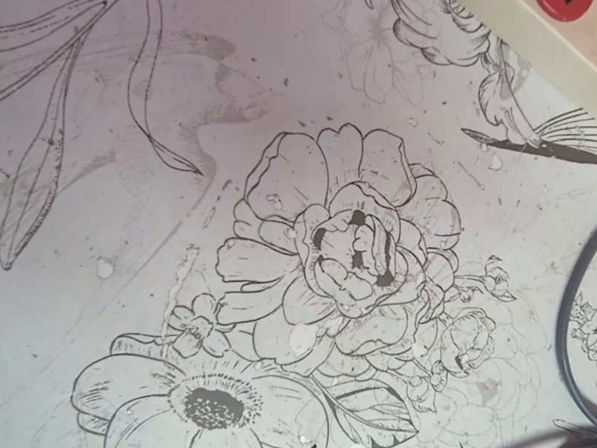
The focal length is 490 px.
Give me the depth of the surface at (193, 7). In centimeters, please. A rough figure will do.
Roughly 20 cm from the viewpoint.
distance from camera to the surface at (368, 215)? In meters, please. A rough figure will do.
Estimated at 0.22 m.
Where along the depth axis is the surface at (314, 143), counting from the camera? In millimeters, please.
That's 212 mm.
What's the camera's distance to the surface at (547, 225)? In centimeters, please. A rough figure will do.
Its depth is about 24 cm.
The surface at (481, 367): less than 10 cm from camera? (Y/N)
N
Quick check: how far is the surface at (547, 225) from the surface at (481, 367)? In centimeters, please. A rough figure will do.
My estimate is 8 cm.
